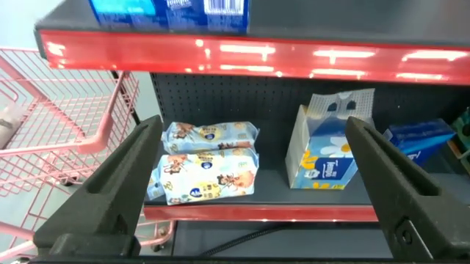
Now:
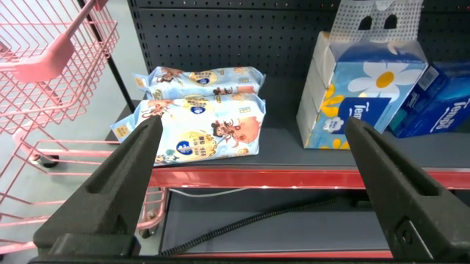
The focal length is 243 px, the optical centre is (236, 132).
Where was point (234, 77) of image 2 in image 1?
[234, 133]
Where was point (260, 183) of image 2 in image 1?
[255, 217]
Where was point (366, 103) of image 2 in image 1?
[335, 161]
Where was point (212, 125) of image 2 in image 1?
[217, 177]
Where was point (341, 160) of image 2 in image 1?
[320, 198]
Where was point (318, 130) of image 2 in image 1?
[300, 177]
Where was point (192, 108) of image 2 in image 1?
[202, 164]
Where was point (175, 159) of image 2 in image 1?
[188, 200]
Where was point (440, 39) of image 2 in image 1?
[403, 94]
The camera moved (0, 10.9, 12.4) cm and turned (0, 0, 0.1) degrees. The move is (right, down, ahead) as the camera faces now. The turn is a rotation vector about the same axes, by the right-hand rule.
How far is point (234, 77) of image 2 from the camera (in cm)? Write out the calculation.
Same point in image 1: (234, 133)
Lens distortion: small
Corrected for the turn = (234, 133) rotated by (0, 0, -0.1) degrees = (234, 133)
Shift in y = 133 - 77 = 56 px
Pixels from centre = 133 - 132 = 1 px
Depth = (focal length * move down - pixels from centre * move ahead) / shift = (243 * 10.9 - 1 * 12.4) / 56 = (2648.7 - 12.4) / 56 = 2636.3 / 56 = 47.1 cm
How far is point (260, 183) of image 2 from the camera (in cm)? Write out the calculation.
Same point in image 1: (255, 217)
Lens distortion: small
Corrected for the turn = (255, 217) rotated by (0, 0, -0.1) degrees = (255, 217)
Shift in y = 217 - 183 = 34 px
Pixels from centre = 217 - 132 = 85 px
Depth = (focal length * move down - pixels from centre * move ahead) / shift = (243 * 10.9 - 85 * 12.4) / 34 = (2648.7 - 1054) / 34 = 1594.7 / 34 = 46.9 cm
